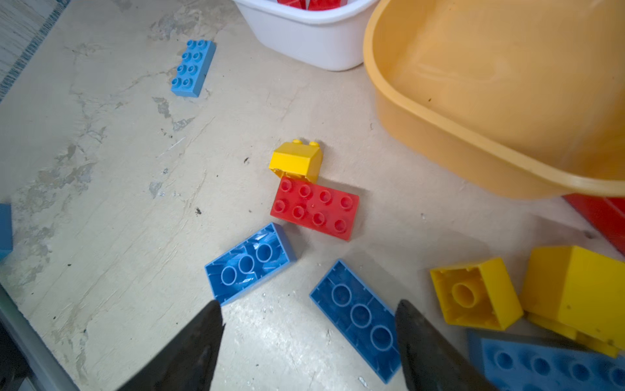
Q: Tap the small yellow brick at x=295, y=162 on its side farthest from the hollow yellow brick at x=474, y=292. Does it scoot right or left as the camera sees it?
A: Right
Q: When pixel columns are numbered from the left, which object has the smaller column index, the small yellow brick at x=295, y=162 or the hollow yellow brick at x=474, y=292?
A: The small yellow brick
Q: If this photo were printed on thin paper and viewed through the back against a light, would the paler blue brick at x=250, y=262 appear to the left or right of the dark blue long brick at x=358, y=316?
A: Right
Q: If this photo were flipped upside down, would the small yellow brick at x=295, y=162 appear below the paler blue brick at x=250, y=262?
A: Yes
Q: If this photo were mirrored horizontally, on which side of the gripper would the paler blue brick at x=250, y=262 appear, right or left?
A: Right
